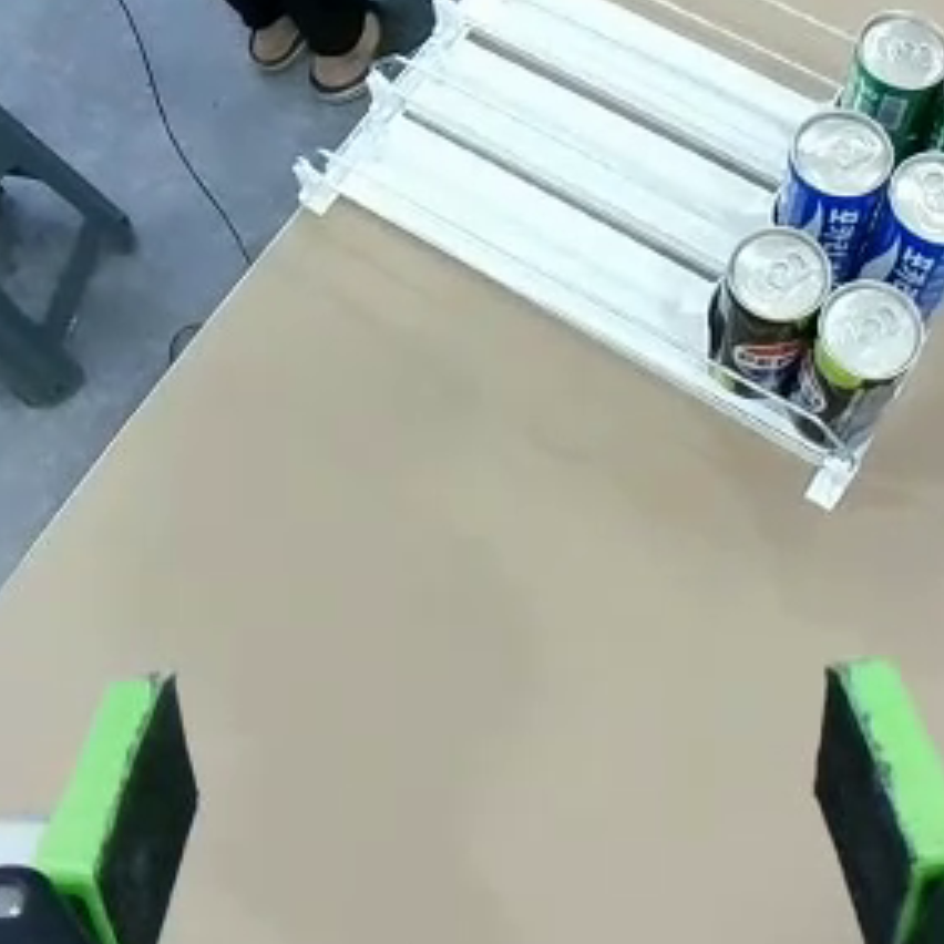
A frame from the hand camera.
[INFO] the blue beverage can at pixel (x=829, y=194) measured length (inches): 3
[INFO] breadth of the blue beverage can at pixel (x=829, y=194) (inches): 2
[INFO] the blue beverage can at pixel (x=829, y=194) distance to camera (inches): 22
